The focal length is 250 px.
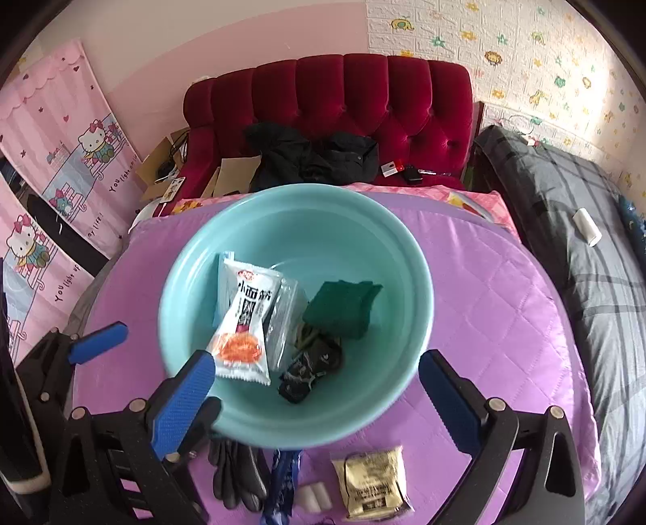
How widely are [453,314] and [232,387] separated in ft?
0.881

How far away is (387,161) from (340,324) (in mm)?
922

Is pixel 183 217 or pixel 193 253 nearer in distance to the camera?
pixel 193 253

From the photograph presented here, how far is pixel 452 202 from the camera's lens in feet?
1.268

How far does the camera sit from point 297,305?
275mm

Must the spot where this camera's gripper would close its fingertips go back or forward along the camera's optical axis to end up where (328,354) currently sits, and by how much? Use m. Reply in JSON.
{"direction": "forward", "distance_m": 0.103}

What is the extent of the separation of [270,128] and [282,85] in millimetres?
204

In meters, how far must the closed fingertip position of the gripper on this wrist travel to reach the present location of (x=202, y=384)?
0.064

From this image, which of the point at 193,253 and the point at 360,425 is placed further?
the point at 193,253

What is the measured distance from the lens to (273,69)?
28.27 inches

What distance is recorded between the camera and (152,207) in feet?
3.049

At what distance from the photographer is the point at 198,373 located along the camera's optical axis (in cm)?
9.1

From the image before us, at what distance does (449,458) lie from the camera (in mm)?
190

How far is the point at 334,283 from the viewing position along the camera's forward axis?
0.291 metres

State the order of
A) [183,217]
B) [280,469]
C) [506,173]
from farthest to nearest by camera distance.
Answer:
[506,173] > [183,217] > [280,469]

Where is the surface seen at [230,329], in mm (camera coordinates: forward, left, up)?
(231, 87, -49)

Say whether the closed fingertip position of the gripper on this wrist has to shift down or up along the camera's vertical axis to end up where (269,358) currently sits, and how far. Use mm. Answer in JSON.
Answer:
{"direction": "down", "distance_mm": 42}

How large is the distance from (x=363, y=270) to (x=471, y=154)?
4.060 ft

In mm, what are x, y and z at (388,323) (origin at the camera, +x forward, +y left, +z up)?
(241, -70, -43)

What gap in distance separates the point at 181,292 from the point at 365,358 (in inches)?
8.41

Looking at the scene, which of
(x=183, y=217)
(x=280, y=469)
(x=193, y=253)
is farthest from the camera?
(x=183, y=217)

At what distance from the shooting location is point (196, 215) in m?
0.421

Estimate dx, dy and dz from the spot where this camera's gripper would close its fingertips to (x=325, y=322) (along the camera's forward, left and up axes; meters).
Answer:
(0.129, -0.006, -0.008)

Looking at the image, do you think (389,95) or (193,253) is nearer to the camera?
(193,253)

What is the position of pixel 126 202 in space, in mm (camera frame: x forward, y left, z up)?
(1085, 1134, 455)

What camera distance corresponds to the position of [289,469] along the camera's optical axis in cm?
20.2

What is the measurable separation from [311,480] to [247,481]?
0.070 m
